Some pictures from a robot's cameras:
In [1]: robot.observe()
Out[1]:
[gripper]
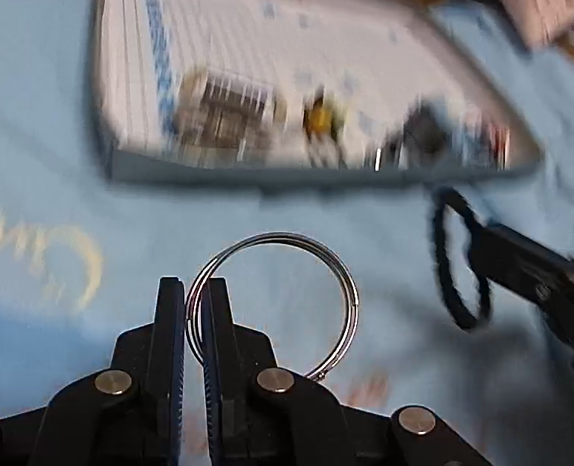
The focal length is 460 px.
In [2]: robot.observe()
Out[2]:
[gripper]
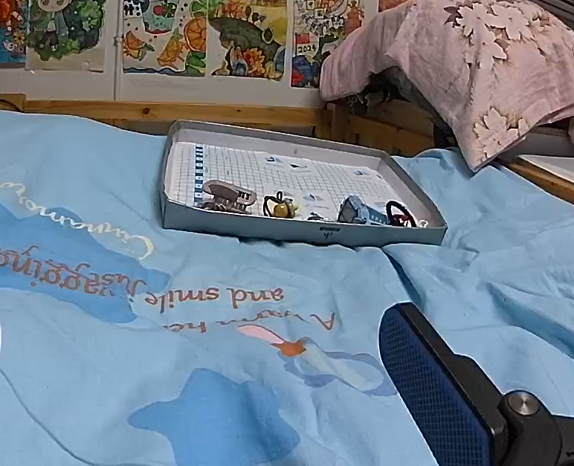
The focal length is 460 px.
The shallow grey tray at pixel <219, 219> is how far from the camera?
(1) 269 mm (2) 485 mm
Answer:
2
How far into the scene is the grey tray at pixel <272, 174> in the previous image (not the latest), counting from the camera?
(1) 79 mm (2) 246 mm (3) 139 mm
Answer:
2
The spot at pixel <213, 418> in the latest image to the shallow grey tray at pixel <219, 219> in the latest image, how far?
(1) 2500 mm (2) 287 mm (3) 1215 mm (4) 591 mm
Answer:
2
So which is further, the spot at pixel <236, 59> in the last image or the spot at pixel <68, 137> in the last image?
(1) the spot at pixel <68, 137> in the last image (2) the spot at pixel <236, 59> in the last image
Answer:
2
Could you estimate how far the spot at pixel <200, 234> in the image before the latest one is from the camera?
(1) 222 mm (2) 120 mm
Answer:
1
